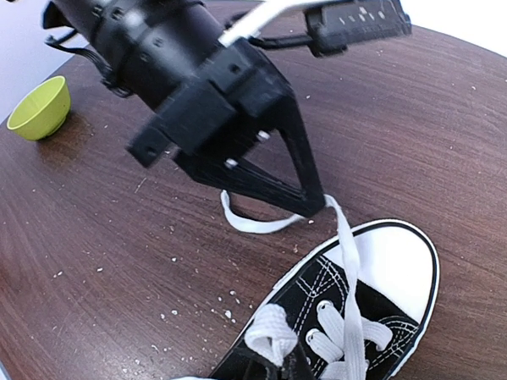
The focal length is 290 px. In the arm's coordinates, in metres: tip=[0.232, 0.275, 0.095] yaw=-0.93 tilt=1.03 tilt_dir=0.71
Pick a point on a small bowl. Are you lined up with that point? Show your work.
Small bowl: at (40, 113)
Where the gripper would land, going straight down: (294, 358)
Error right in the picture ≈ -0.316 m
Error up in the picture ≈ 0.242 m
Picture right, in the arm's axes = (cos(yaw), sin(yaw)) = (cos(-0.93), sin(-0.93)) = (0.598, -0.802)
Picture up, in the arm's axes = (-sin(yaw), cos(yaw)) = (0.802, 0.598)
Move = error right × picture right + error up × picture up = -0.316 × (0.598, -0.802) + 0.242 × (0.802, 0.598) = (0.005, 0.398) m
Target = tip + move = (0.232, 0.275) + (0.005, 0.398) = (0.237, 0.673) m
Length of the move = √(0.005² + 0.398²) = 0.398 m
Lined up (within 0.02 m)? 0.398 ≥ 0.02, so no
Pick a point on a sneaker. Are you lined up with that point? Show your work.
Sneaker: at (343, 321)
Where the gripper would land, going straight down: (294, 358)
Error right in the picture ≈ 0.027 m
Error up in the picture ≈ 0.015 m
Picture right, in the arm's axes = (cos(yaw), sin(yaw)) = (cos(-0.93), sin(-0.93)) = (0.598, -0.802)
Picture up, in the arm's axes = (-sin(yaw), cos(yaw)) = (0.802, 0.598)
Move = error right × picture right + error up × picture up = 0.027 × (0.598, -0.802) + 0.015 × (0.802, 0.598) = (0.028, -0.013) m
Target = tip + move = (0.232, 0.275) + (0.028, -0.013) = (0.260, 0.262) m
Length of the move = √(0.028² + (-0.013)²) = 0.031 m
Lined up (within 0.02 m)? 0.031 ≥ 0.02, so no
